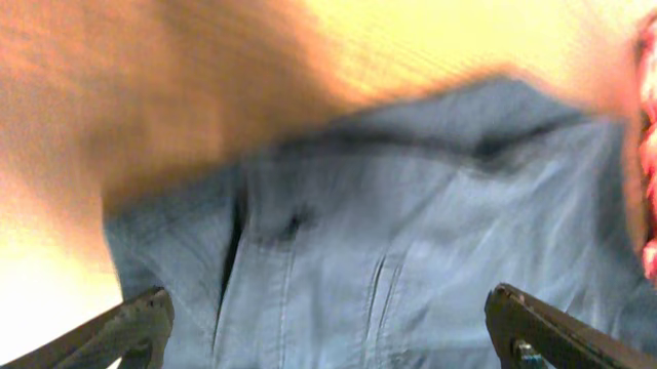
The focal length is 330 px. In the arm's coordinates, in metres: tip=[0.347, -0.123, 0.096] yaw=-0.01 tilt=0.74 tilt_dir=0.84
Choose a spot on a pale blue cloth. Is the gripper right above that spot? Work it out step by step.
Pale blue cloth: at (412, 214)
Spot straight below the gripper: (231, 258)
Offset right in the image ≈ 0.133 m
Offset up in the image ≈ 0.024 m
Image right, in the arm's axes = (cos(yaw), sin(yaw)) = (cos(-0.01), sin(-0.01)) = (1.000, -0.010)
Image up, in the arm's axes = (-sin(yaw), cos(yaw)) = (0.010, 1.000)
Move = offset right * image right + offset up * image up = 0.133 * (1.000, -0.010) + 0.024 * (0.010, 1.000) = (0.133, 0.023) m
New position = tip + move = (0.347, -0.123) + (0.133, 0.023) = (0.480, -0.100) m
Length of the move = sqrt(0.133^2 + 0.023^2) = 0.135 m
Lined up (within 0.02 m)? 0.135 >= 0.02, so no
